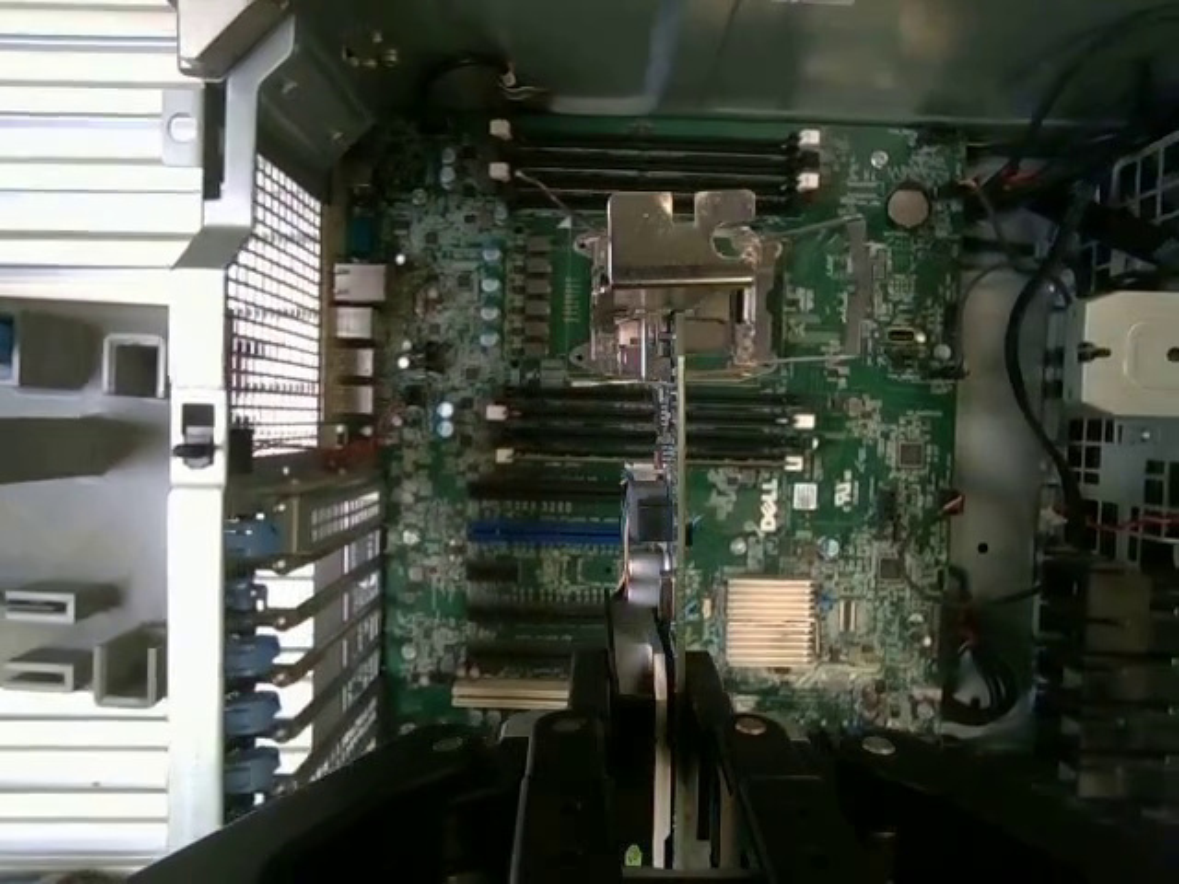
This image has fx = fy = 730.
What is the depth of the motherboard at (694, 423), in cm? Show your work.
True size: about 28.5 cm
Endpoints: (379, 421), (953, 425)
Apparent size = sqrt((953 - 379)^2 + (425 - 421)^2) = 574 px
Distance from the camera = focal length * true size / apparent size = 730 * 28.5 / 574 = 36.2 cm
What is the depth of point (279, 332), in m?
0.281
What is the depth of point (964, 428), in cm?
37.1
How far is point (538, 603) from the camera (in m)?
0.365
